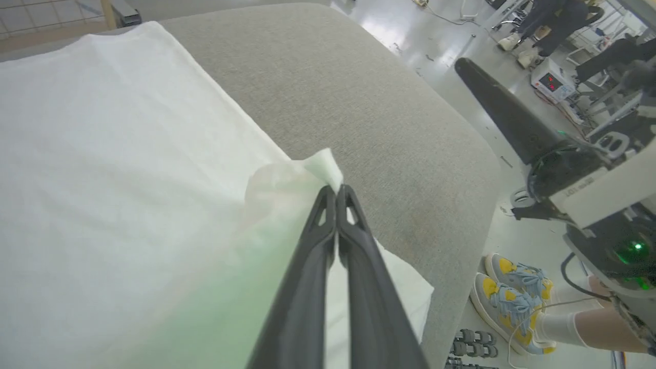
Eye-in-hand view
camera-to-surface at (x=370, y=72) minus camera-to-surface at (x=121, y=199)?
8.6 inches
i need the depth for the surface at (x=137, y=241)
6.5 inches
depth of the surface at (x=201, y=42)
11.8 inches
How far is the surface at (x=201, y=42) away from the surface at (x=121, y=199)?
8.6 inches
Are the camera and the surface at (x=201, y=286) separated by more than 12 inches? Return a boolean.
false
